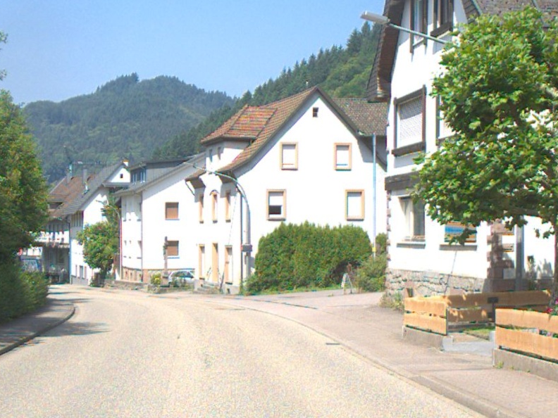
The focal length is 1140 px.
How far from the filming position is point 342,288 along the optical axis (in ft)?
172

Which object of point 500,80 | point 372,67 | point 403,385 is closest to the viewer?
point 403,385

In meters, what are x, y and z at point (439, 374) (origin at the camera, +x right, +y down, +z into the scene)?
(2.28, 2.25, 16.16)

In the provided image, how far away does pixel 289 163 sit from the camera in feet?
226

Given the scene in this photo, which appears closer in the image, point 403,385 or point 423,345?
point 403,385

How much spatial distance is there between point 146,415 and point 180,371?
5.22 metres

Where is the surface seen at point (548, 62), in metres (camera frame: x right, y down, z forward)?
(5.43, -2.81, 23.41)

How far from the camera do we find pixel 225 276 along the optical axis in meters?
70.4

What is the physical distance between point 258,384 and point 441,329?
688 cm

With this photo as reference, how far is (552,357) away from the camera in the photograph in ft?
52.2

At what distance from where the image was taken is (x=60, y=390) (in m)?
15.1

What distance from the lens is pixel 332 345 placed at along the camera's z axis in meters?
24.6

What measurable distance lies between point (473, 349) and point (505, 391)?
7.43 m

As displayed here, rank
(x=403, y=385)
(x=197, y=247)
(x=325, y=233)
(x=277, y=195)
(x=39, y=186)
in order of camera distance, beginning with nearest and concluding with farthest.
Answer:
(x=403, y=385)
(x=39, y=186)
(x=325, y=233)
(x=277, y=195)
(x=197, y=247)

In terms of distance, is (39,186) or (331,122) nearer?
(39,186)

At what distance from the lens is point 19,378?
16921 mm

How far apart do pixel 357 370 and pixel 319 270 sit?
45.4 m

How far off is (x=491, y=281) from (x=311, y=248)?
36.4m

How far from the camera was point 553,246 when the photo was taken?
27661 mm

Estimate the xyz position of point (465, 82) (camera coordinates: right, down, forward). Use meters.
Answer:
(3.49, -2.26, 21.71)

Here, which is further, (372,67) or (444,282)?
(372,67)

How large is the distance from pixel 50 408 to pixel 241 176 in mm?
55039

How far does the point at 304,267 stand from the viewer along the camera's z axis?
209ft
